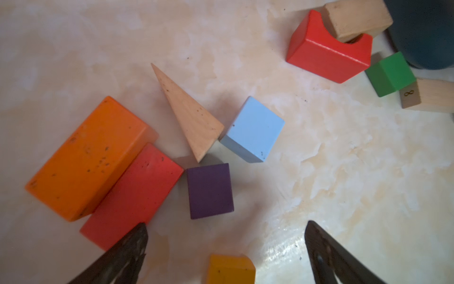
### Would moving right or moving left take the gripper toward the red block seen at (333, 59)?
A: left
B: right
B

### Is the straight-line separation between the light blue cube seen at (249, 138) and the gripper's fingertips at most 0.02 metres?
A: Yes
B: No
B

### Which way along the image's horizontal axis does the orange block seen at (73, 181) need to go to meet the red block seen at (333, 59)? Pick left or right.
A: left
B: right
B

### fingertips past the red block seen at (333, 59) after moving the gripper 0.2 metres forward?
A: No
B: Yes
B

